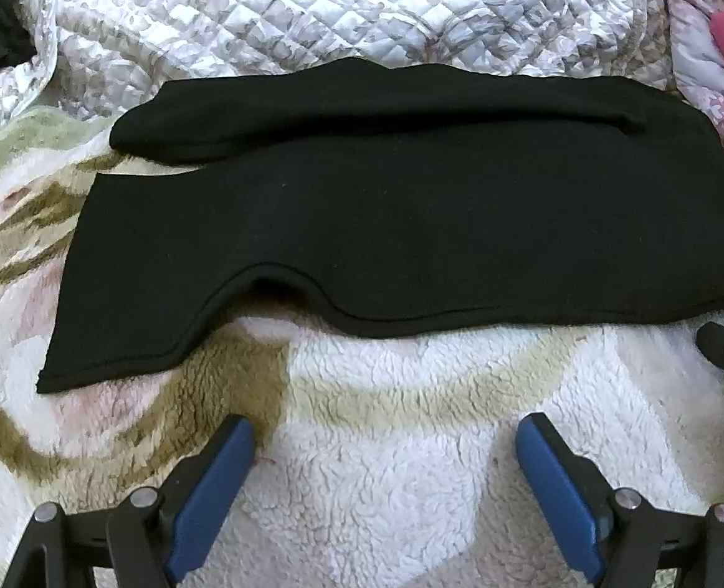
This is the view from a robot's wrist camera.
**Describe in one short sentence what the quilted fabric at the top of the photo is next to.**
The quilted fabric is next to a piece of black cloth.

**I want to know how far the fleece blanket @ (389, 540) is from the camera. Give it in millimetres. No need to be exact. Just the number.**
89

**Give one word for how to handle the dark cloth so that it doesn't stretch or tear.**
Gently

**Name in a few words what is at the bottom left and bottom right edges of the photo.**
Blue-padded gripper fingers

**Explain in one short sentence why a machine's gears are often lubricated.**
Lubrication reduces friction and wear between the gear teeth.

